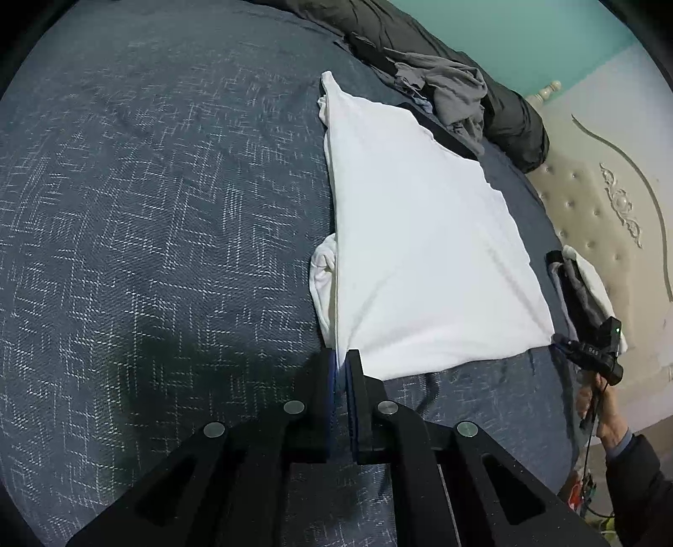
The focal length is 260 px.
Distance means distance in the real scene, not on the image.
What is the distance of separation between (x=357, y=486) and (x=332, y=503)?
0.018 m

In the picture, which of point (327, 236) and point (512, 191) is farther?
point (512, 191)

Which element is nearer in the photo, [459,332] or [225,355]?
[225,355]

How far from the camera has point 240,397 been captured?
10.5 cm

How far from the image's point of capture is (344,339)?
0.451ft

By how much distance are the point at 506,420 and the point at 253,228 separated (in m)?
0.302

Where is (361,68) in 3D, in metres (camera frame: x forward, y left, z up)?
(0.398, -0.051, 0.462)

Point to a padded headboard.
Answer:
(609, 202)

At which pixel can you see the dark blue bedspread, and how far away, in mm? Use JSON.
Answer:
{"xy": [168, 210], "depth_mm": 110}

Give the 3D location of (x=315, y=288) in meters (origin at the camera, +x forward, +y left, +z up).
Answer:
(0.145, 0.012, 0.001)

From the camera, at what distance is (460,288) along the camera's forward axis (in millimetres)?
230

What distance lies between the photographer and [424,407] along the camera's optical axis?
0.536 feet

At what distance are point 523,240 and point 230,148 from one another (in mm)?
624

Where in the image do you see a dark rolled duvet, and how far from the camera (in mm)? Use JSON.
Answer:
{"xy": [504, 122], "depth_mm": 703}

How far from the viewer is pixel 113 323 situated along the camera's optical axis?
0.081 meters

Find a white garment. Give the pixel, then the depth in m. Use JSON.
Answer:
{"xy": [420, 252], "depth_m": 0.211}

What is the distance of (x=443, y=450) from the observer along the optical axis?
6.3cm

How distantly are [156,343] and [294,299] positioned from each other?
7.4 cm

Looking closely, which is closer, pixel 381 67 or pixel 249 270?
pixel 249 270

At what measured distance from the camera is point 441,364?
0.180m

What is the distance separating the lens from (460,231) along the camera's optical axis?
0.269 metres
